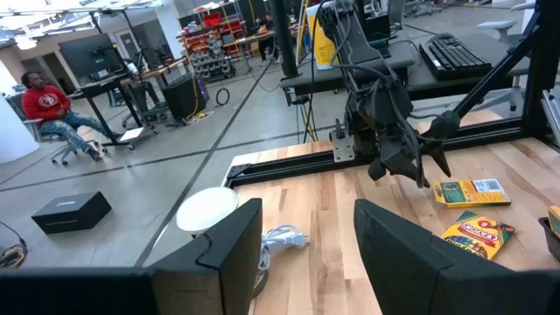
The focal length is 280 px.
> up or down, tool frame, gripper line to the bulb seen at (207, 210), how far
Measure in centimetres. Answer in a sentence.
Looking through the wrist camera, the vertical separation between the gripper's forward line and the bulb seen at (207, 210) is 15.1 centimeters down.
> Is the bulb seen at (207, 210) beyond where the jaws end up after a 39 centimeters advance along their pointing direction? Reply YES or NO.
NO
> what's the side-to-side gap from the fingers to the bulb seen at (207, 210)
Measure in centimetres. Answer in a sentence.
I need to move sideways to line up with the bulb seen at (207, 210), and the move is 11.8 centimeters left.
